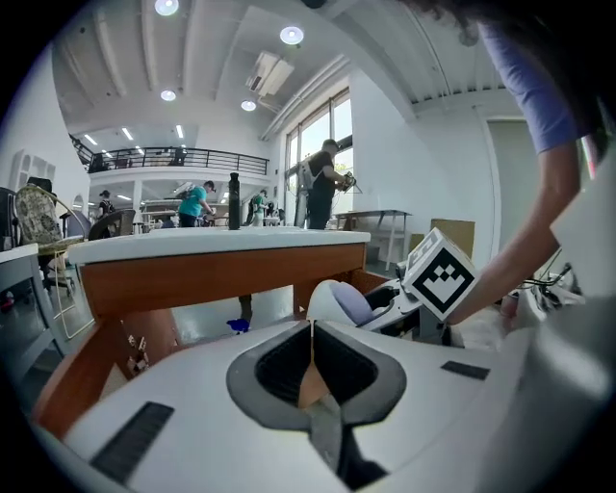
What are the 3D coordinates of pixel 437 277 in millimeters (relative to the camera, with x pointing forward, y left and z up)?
(118, -127, -29)

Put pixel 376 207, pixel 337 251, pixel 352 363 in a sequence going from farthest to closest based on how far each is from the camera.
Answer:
pixel 376 207
pixel 337 251
pixel 352 363

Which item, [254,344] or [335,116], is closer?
[254,344]

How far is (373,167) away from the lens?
91.46 inches

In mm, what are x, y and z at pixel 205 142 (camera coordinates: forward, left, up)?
(4019, 3952, 4038)

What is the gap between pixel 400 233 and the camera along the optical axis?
185.9cm

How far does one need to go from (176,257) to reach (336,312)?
22.8 centimetres

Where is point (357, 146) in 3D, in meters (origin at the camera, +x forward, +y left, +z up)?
(2.514, -0.945, 2.075)

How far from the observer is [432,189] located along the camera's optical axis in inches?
64.60

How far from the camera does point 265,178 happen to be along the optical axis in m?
5.598

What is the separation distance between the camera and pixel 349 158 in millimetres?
3088

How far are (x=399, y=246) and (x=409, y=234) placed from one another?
0.971ft

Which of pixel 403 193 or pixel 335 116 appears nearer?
pixel 403 193

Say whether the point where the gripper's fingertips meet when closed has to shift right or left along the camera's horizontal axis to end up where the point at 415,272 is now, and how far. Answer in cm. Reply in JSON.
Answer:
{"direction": "right", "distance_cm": 9.9}

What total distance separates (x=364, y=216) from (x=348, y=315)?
7.616ft

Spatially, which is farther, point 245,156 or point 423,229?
point 245,156

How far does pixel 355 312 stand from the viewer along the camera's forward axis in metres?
0.191

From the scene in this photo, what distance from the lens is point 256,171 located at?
17.639ft

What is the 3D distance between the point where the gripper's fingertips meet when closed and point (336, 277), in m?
0.360

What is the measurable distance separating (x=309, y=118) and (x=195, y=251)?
5.882 metres

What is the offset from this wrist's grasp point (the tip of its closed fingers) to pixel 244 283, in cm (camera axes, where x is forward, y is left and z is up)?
(10.3, 11.0, 0.0)

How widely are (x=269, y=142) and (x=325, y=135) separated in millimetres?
3137

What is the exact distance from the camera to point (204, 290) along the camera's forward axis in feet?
0.577

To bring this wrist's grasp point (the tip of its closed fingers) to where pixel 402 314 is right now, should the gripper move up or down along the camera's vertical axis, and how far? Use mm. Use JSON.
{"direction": "down", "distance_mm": 21}

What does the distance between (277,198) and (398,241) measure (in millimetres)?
4579

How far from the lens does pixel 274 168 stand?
5.267 meters

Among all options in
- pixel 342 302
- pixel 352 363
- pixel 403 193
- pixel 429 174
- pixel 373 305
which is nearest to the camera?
pixel 352 363
